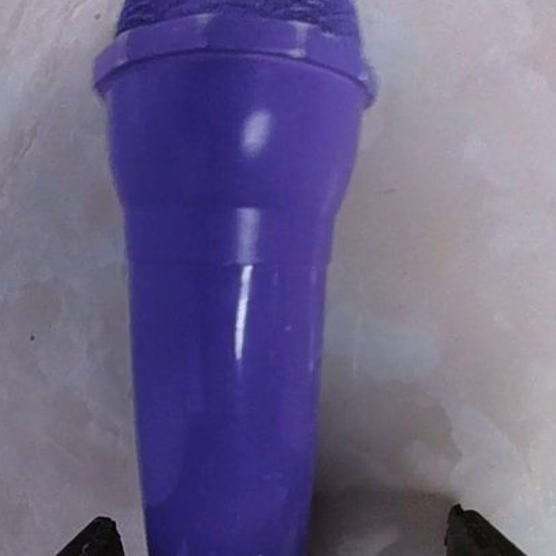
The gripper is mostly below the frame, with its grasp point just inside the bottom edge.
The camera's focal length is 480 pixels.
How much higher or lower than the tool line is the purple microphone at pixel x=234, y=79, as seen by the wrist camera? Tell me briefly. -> Jog 87 mm up.
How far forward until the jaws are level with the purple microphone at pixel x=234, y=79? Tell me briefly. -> 6 mm ahead.
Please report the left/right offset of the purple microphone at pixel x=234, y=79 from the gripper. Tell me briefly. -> Looks like 7 mm left.
